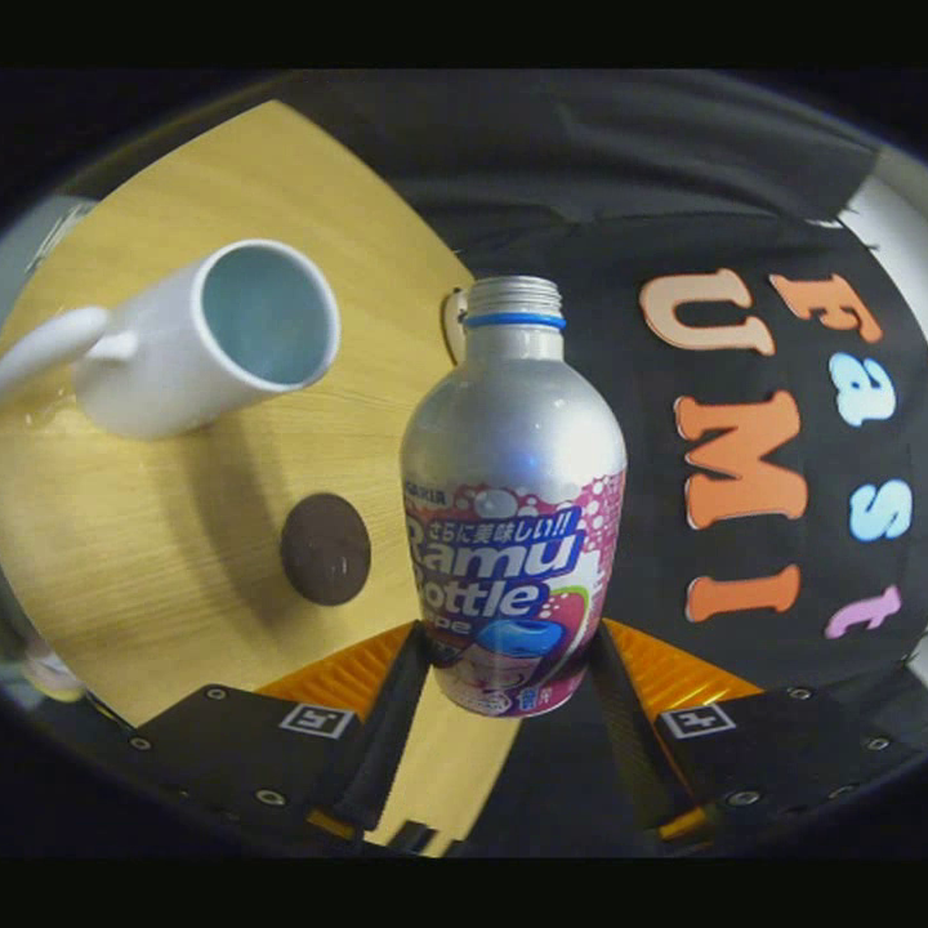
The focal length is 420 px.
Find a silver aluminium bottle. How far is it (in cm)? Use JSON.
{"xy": [514, 446], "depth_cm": 9.3}
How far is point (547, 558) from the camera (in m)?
0.10
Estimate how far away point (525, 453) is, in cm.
9.3
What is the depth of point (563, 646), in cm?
11.4
